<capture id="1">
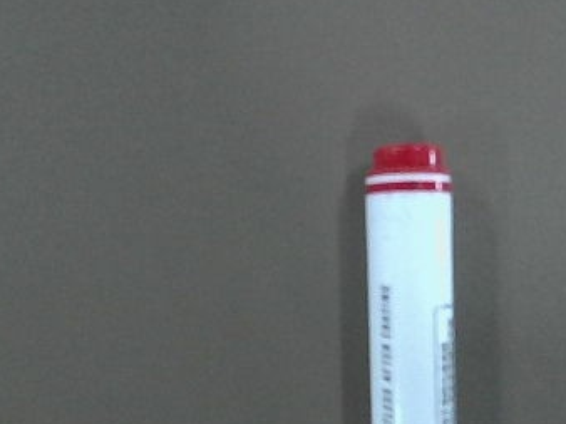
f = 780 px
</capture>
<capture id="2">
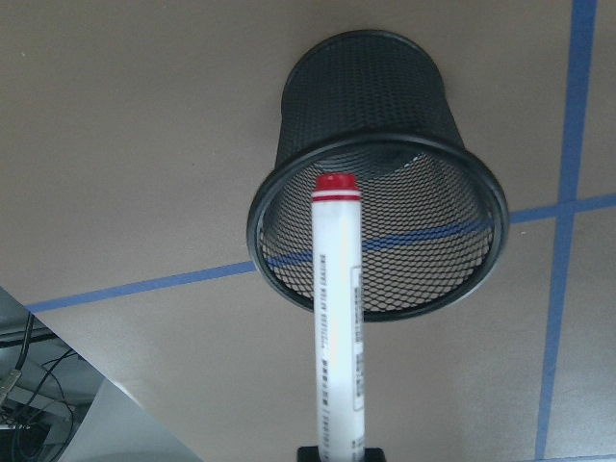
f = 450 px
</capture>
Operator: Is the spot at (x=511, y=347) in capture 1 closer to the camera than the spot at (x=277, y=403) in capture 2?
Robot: Yes
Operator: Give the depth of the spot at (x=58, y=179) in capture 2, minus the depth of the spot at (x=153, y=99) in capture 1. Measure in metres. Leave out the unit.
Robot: 0.122
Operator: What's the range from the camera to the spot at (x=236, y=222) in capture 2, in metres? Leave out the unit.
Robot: 0.297
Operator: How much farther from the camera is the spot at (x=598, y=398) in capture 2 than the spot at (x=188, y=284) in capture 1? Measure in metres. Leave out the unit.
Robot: 0.258
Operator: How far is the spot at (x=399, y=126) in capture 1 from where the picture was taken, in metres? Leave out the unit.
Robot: 0.151
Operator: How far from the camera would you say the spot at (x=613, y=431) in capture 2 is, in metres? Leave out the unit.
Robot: 0.452
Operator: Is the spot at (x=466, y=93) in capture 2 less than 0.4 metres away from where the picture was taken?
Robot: Yes
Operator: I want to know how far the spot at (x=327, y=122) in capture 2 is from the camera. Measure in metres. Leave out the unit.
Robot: 0.163
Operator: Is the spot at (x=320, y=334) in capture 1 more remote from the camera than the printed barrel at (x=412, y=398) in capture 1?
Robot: Yes
